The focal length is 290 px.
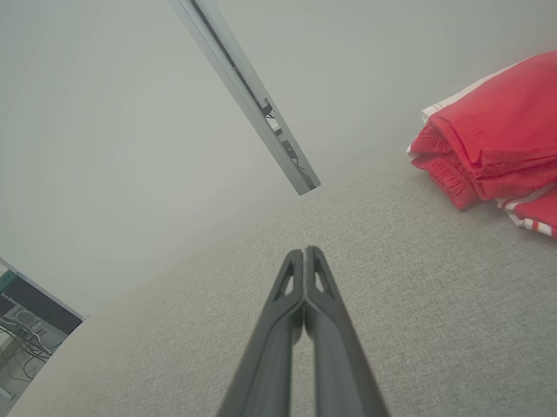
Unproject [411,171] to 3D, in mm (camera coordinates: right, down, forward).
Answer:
(160, -45, 338)

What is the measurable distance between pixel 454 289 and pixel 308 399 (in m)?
0.127

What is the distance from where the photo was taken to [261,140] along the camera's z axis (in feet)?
2.451

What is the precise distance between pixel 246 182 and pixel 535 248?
68.0 cm

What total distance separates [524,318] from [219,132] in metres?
0.708

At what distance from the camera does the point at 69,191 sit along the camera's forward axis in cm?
84.2

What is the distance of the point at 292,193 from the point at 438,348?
0.651m

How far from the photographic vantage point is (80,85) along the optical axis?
2.347 feet

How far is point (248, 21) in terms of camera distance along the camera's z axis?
0.636 metres

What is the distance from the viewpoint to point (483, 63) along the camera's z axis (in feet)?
2.007

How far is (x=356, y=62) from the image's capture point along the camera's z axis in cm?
64.4

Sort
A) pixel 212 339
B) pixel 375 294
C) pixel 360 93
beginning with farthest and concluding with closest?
1. pixel 360 93
2. pixel 212 339
3. pixel 375 294

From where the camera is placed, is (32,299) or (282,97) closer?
(282,97)

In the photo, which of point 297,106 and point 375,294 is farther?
point 297,106

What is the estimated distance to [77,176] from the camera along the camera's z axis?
82.1 cm

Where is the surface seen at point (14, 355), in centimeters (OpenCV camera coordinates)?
(-147.9, 82.5, 159.1)

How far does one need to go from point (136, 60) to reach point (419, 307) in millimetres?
761

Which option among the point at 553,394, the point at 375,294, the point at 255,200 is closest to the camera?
the point at 553,394

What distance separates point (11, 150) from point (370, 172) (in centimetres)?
92.5

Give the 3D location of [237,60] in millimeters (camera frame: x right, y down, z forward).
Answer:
(-92, -330, 675)

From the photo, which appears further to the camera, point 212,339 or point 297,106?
point 297,106

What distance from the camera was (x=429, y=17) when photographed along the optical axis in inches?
23.17

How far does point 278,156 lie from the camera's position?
76.6cm
